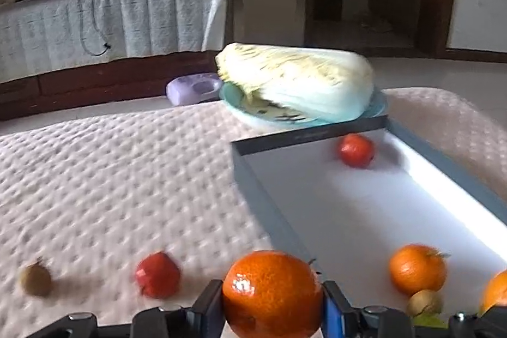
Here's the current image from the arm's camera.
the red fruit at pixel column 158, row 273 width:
1.2 inches
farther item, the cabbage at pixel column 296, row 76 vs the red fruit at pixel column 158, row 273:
The cabbage
